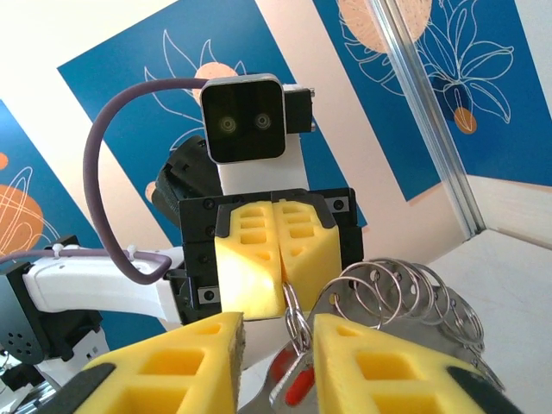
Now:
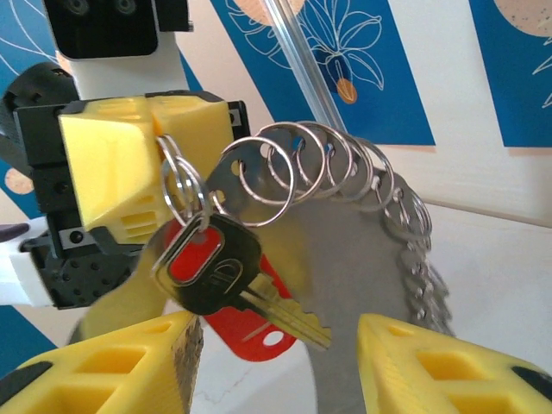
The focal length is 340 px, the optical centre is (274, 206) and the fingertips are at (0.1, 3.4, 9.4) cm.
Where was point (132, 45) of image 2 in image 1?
[265, 151]
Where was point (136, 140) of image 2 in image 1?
[270, 287]
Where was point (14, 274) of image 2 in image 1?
[157, 297]
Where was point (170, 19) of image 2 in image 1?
[296, 125]
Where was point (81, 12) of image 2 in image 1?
[230, 130]
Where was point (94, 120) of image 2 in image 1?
[237, 253]
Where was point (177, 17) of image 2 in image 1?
[302, 123]
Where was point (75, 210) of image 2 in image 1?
[210, 278]
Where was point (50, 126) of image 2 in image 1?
[200, 215]
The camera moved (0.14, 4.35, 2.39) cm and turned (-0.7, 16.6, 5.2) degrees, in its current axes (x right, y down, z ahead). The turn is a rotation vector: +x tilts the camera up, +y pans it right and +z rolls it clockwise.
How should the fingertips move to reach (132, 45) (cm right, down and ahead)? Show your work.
In image 1: (265, 151)
Lens distortion: small
Corrected for the turn = (265, 151) rotated by (0.7, -16.6, -5.2) degrees = (157, 149)
Shift in y = 149 - 45 = 104 px
Pixels from centre = 149 - 206 = -57 px
Depth = (focal length · move down - pixels from centre · move ahead) / shift = (340 · 4.35 - (-57) · 2.39) / 104 = (1479 - (-136.23)) / 104 = 1615.23 / 104 = 15.5 cm
Right of the camera = (x - centre x) · depth / focal length = (132 - 274) · 15.5 / 340 = -6.5 cm
Down from the camera = (y - centre y) · depth / focal length = (45 - 206) · 15.5 / 340 = -7.3 cm
Offset = (right, down, depth) - fingertips = (-6.5, -7.3, 15.5) - (0.1, 3.4, 9.4) = (-6.6, -10.7, 6.1) cm
Between the fingers? no
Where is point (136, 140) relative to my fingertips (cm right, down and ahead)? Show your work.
In image 1: (270, 287)
Lens distortion: small
Corrected for the turn = (270, 287) rotated by (0.7, -16.6, -5.2) degrees = (176, 291)
Shift in y = 291 - 140 = 151 px
Pixels from centre = 291 - 206 = 85 px
Depth = (focal length · move down - pixels from centre · move ahead) / shift = (340 · 4.35 - 85 · 2.39) / 151 = (1479 - 203.15) / 151 = 1275.85 / 151 = 8.4 cm
Right of the camera = (x - centre x) · depth / focal length = (136 - 274) · 8.4 / 340 = -3.4 cm
Down from the camera = (y - centre y) · depth / focal length = (140 - 206) · 8.4 / 340 = -1.6 cm
Offset = (right, down, depth) - fingertips = (-3.4, -1.6, 8.4) - (0.1, 3.4, 9.4) = (-3.5, -5.0, -1.0) cm
Between the fingers? no
